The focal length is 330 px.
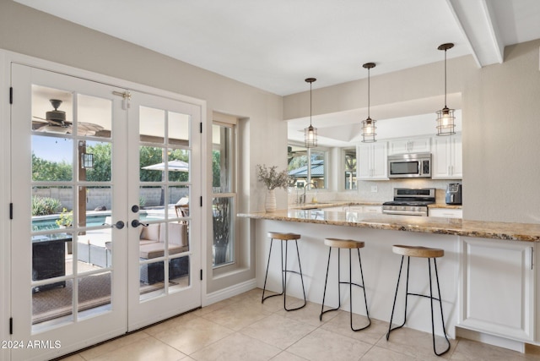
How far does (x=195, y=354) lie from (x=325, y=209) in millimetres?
3917

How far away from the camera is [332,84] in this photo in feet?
13.0

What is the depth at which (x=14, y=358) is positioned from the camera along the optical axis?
7.23 feet

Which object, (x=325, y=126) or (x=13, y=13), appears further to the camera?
(x=325, y=126)

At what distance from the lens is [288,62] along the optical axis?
3.26m

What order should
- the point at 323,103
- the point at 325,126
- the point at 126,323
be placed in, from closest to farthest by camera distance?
the point at 126,323, the point at 323,103, the point at 325,126

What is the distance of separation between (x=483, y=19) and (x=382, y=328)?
2.50 metres

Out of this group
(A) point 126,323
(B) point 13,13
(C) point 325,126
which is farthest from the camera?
(C) point 325,126

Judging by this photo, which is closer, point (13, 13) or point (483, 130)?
point (13, 13)

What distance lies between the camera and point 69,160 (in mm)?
2480

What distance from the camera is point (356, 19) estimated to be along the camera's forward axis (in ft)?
7.91

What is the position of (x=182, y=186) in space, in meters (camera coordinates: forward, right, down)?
(3.25, -0.85, 0.06)

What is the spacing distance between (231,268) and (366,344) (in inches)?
72.1

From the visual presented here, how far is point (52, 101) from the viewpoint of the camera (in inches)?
94.7

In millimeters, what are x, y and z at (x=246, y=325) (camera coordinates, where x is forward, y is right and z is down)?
(2980, -208, 1302)

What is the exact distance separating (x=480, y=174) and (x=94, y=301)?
3.46m

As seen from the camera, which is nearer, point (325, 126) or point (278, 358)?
point (278, 358)

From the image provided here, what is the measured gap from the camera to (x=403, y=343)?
104 inches

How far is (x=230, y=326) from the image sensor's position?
296cm

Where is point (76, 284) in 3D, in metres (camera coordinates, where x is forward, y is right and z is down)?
(2.49, -1.45, 0.78)

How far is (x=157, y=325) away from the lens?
9.82 feet

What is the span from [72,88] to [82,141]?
397 mm

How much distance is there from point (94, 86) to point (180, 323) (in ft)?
7.09
